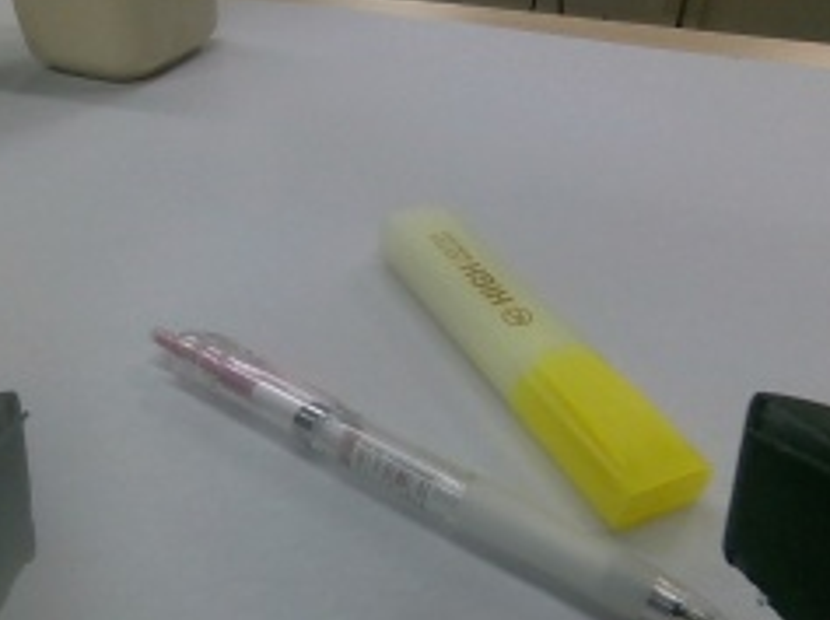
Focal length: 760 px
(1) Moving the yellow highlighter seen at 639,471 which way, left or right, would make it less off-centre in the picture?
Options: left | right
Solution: left
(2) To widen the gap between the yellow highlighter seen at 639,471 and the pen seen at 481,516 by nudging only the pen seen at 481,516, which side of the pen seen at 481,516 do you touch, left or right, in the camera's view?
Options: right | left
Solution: right
